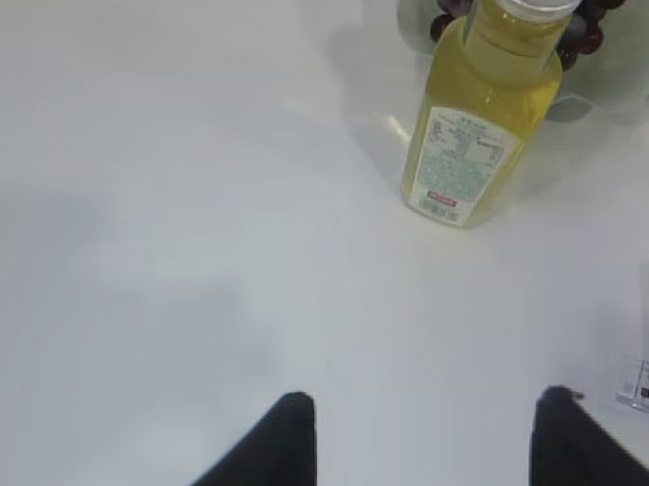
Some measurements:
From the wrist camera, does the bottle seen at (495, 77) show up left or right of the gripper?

right

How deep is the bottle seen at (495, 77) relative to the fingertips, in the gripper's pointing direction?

roughly 201 mm

